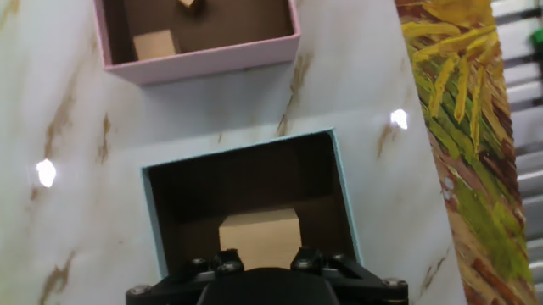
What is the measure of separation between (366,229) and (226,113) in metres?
0.164

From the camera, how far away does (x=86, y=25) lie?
13.62 inches

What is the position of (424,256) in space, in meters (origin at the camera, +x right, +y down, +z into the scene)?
(0.135, 0.096, 0.345)

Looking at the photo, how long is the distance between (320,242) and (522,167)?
0.196m

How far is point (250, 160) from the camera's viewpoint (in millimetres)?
342

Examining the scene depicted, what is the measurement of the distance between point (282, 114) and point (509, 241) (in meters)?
0.233

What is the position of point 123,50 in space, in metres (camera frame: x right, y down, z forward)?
(-0.125, -0.082, 0.319)

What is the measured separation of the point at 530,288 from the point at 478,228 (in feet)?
0.239

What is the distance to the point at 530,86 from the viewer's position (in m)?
0.350

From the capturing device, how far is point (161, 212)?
1.006 feet

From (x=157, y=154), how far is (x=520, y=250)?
13.30 inches

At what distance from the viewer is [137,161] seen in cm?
34.4

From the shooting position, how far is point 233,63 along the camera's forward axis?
32.3 centimetres

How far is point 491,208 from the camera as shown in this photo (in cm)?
34.6

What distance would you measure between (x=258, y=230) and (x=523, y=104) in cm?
26.8

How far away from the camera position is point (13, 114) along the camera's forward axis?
344 mm

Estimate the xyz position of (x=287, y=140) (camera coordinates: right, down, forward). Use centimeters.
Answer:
(1.0, -0.7, 29.6)

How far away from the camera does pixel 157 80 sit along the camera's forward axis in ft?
1.100
